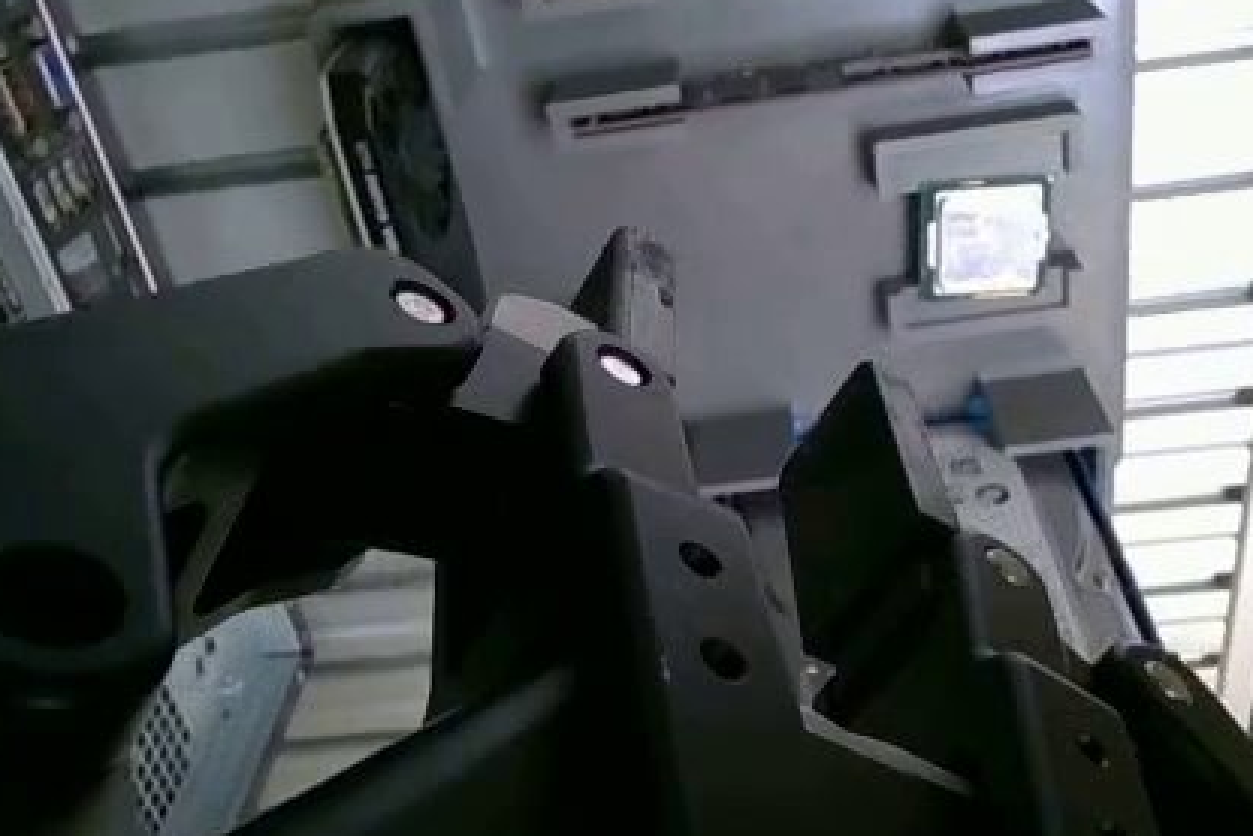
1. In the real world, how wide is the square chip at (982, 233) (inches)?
1.4
